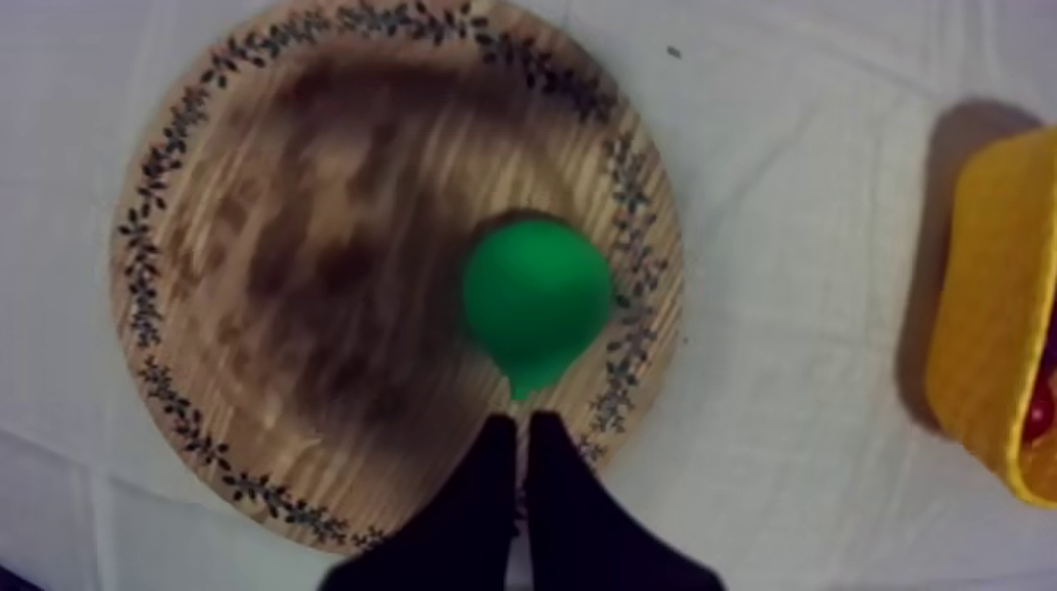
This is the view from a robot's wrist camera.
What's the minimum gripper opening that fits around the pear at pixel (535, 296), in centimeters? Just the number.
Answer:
6.4
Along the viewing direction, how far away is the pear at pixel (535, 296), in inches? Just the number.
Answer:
9.7
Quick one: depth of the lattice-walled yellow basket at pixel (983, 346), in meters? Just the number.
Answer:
0.256
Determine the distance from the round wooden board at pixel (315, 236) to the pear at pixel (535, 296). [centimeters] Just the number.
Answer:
12.1
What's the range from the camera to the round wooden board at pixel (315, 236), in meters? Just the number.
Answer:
0.288
